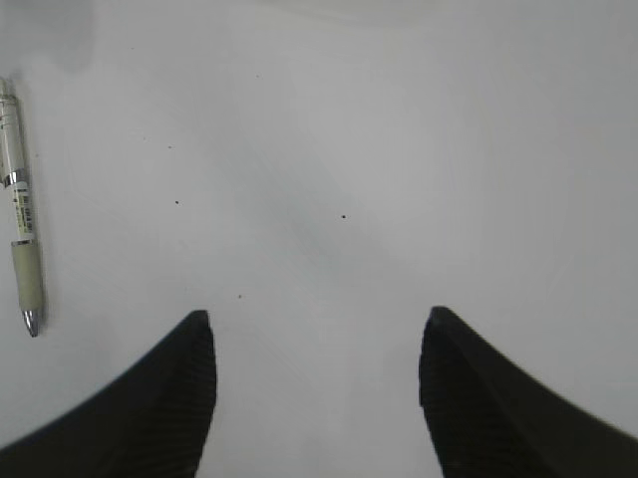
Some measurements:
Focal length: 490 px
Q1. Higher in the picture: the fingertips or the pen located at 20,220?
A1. the pen located at 20,220

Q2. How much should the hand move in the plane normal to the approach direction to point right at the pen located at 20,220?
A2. left: 16.5 centimetres and down: 4.3 centimetres

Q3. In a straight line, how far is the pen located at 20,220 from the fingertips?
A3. 23.4 centimetres

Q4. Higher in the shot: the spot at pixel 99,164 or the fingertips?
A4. the spot at pixel 99,164

